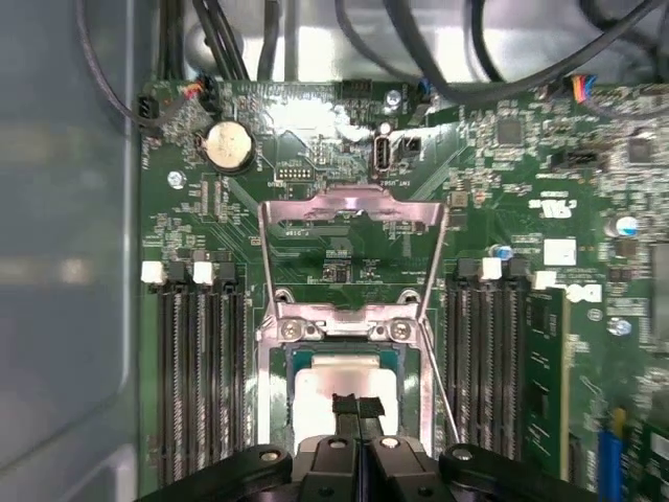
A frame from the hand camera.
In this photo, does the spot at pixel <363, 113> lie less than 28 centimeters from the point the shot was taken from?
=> Yes
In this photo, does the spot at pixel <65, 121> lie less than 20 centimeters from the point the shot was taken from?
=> Yes
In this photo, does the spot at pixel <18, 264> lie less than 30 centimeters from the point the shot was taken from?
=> Yes
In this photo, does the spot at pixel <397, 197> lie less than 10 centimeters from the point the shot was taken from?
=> No
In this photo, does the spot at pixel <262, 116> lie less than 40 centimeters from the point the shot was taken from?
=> Yes
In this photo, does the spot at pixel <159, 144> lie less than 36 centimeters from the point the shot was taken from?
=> Yes
